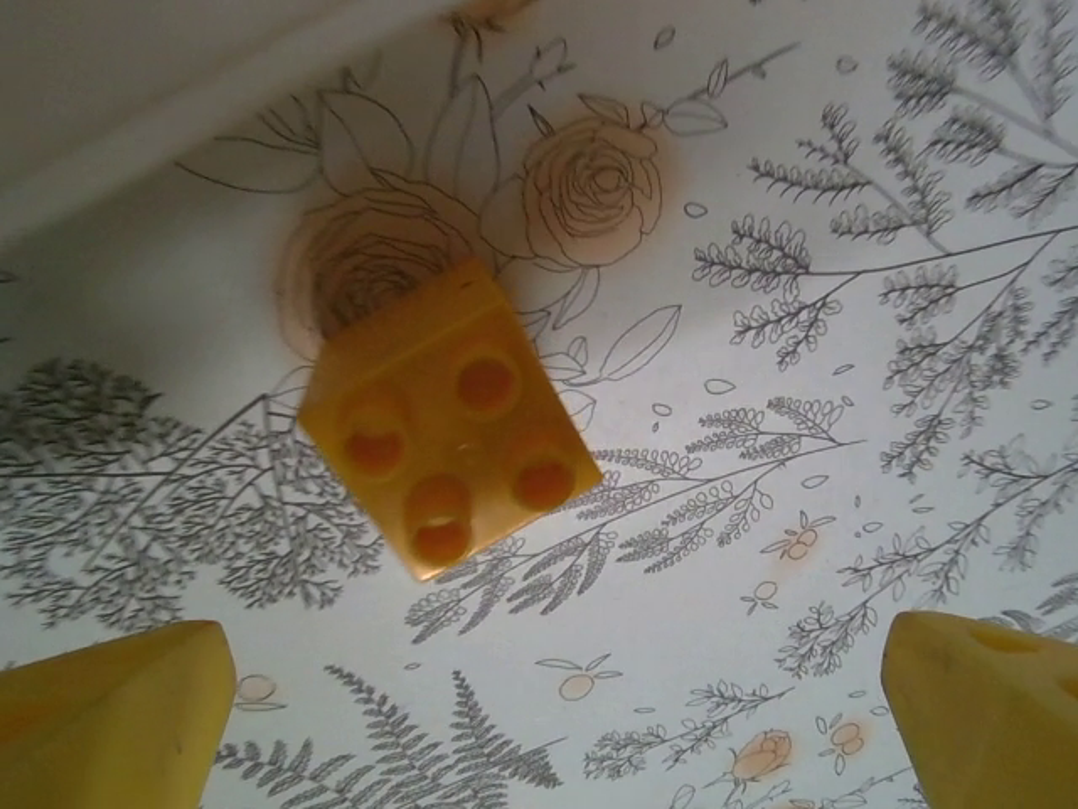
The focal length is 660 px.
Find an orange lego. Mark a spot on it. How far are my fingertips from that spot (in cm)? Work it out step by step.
Where the fingertips would meet: at (557, 645), depth ≈ 9.4 cm
Orange lego: at (432, 408), depth ≈ 8.6 cm
Ahead = object depth - fingertip depth = 8.6 - 9.4 = -0.8 cm
Right of the fingertips ≈ -1.7 cm
Down from the fingertips ≈ -3.4 cm
Straight-line distance = √(ahead² + right² + down²) = √((-0.8)² + (-1.7)² + (-3.4)²) = 3.9 cm
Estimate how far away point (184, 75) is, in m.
0.100
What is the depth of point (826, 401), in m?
0.146
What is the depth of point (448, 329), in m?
0.085
